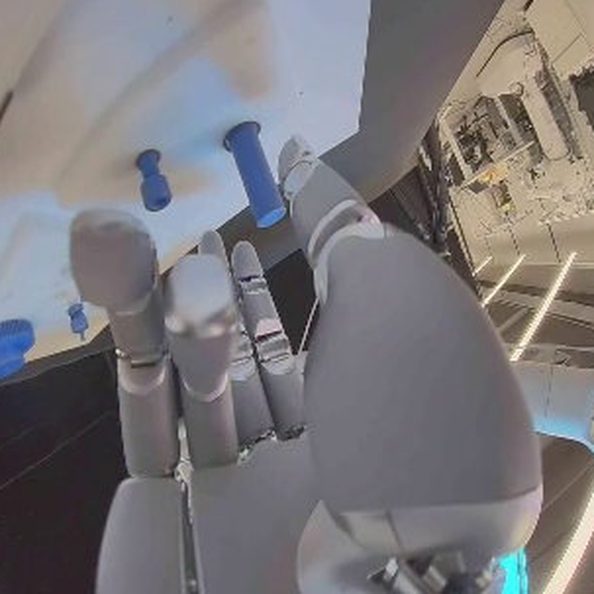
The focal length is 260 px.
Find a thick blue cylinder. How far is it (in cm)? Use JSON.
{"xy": [242, 142], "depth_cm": 12.4}
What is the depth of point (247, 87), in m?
0.108
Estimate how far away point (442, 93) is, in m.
0.256
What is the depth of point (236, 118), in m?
0.121
